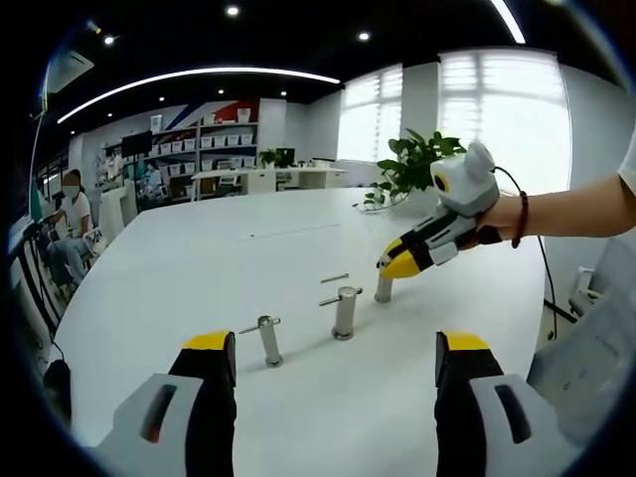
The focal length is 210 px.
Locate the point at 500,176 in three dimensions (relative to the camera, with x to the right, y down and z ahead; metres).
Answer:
(1.818, -0.707, 1.646)

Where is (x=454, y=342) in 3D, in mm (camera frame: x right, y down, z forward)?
(62, 51, 84)

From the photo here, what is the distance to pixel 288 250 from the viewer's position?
0.437 m

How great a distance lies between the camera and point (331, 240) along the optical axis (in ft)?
1.654

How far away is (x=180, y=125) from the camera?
363.4 centimetres

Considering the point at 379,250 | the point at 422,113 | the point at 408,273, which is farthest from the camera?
the point at 422,113

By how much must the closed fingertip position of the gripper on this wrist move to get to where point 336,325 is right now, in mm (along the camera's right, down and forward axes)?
(2, 38, 114)

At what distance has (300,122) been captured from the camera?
5104mm

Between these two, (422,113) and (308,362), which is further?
(422,113)

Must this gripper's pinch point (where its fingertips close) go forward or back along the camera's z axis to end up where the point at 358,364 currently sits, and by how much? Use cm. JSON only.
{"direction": "forward", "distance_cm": 7.9}

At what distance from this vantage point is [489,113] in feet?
5.055

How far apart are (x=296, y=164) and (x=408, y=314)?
3881mm

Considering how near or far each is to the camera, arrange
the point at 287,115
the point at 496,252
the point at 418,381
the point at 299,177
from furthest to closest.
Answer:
the point at 287,115 → the point at 299,177 → the point at 496,252 → the point at 418,381

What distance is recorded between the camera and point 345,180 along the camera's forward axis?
3.468 meters

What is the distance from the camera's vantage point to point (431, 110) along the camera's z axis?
7.064ft

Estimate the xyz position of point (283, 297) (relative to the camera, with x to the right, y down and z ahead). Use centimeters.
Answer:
(-7.0, 8.1, 29.4)

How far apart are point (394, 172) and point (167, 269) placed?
32.24 inches

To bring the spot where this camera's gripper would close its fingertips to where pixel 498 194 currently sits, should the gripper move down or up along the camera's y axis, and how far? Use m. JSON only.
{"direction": "up", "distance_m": 0.115}

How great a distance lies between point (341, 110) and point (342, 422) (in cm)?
482.8

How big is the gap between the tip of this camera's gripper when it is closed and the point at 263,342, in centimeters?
9.4

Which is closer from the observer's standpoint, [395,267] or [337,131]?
[395,267]

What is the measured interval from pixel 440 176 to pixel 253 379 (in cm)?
29.3

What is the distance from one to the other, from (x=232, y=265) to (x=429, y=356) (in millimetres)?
352

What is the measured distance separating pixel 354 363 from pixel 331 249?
0.936 feet

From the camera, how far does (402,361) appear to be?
19.6cm

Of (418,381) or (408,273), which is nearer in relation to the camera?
(418,381)

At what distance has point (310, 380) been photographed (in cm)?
17.3
